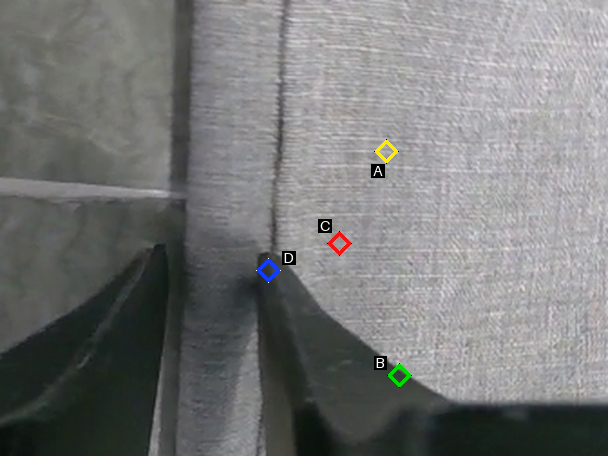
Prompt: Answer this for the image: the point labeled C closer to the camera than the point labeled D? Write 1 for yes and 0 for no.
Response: 0

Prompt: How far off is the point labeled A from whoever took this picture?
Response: 16.5 cm

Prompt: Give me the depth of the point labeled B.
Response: 8.8 cm

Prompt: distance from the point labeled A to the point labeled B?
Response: 8.5 cm

